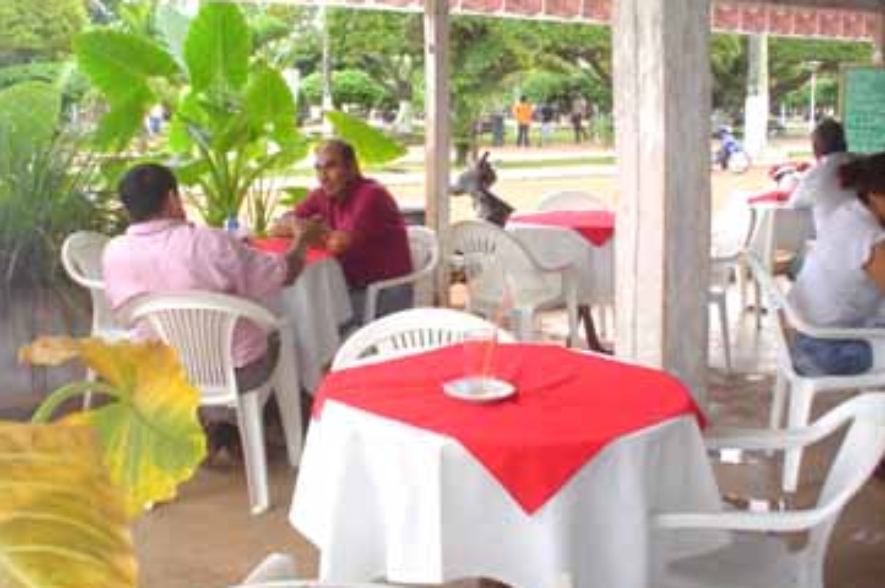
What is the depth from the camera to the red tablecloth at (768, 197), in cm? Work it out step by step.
Edges: (748, 197), (789, 196)
Real size across the line of sight ~ 28.9 cm
Apparent size = sqrt((789 - 748)**2 + (197 - 196)**2) = 41 px
Focal length ~ 1010 px
Depth = focal length * real size / apparent size = 1010 * 28.9 / 41 = 711.9 cm
